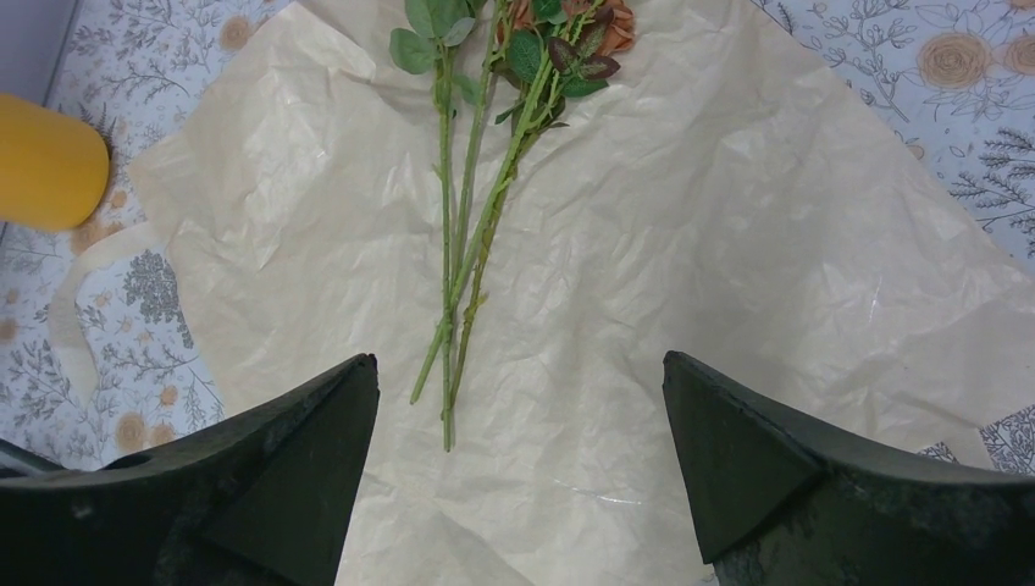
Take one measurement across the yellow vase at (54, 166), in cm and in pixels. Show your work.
Physical size: about 11.6 cm
Endpoints: (54, 111), (54, 230)
Apparent size = 230 - 111 = 119 px
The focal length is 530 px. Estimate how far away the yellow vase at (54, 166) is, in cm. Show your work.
Depth = focal length * physical size / apparent size = 530 * 11.6 / 119 = 51.7 cm
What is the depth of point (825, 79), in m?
0.34
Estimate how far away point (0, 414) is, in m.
0.55
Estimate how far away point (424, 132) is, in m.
0.43
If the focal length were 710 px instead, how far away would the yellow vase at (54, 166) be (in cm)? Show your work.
Depth = focal length * physical size / apparent size = 710 * 11.6 / 119 = 69.2 cm
